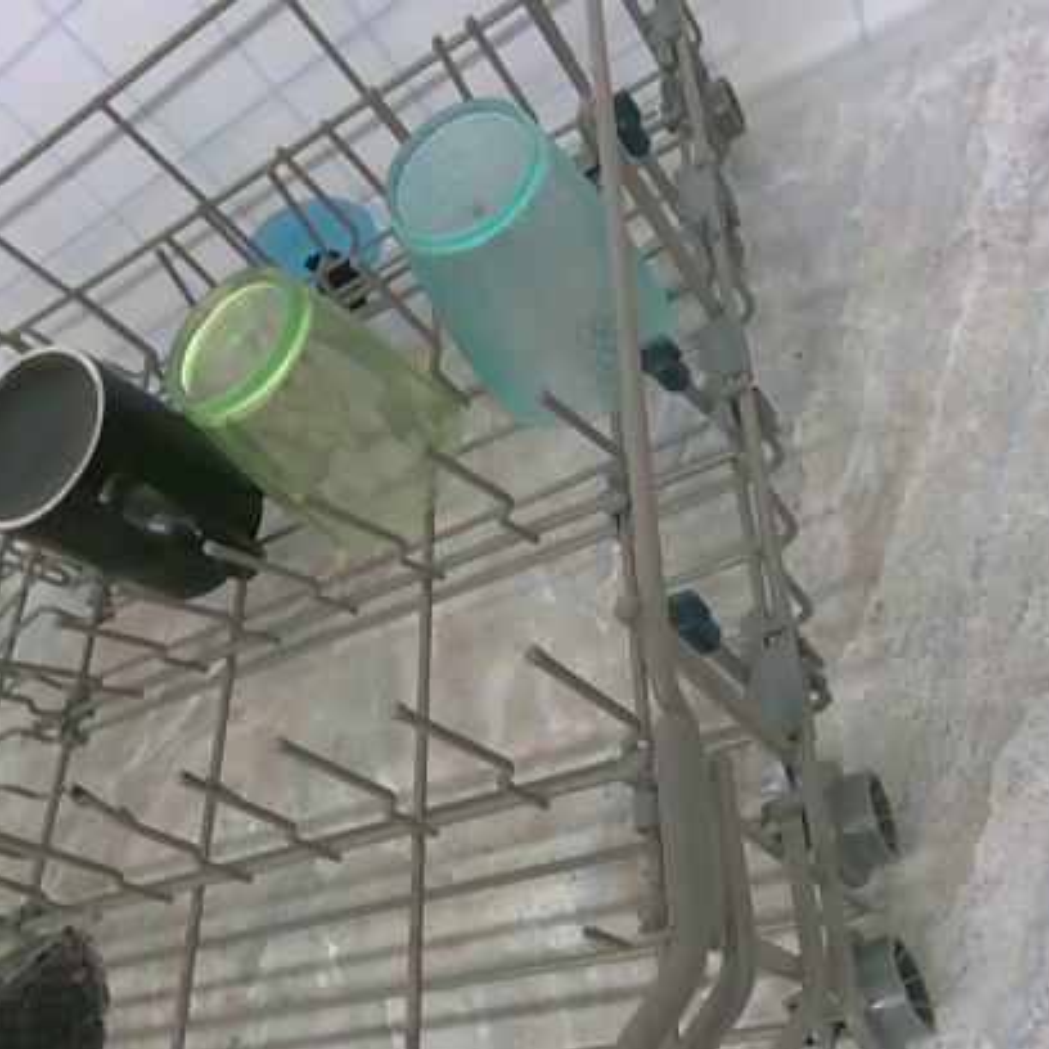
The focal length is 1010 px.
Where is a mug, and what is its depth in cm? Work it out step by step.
Position in the image: (93, 464)
Opposite edges: (83, 562), (147, 394)
Size in the image = sqrt((147 - 83)^2 + (562 - 394)^2) = 180 px
Real size ≈ 7.5 cm
Depth = focal length * real size / size in the image = 1010 * 7.5 / 180 = 42.1 cm
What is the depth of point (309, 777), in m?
0.435
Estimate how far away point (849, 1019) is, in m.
0.241
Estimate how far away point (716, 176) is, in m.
0.356
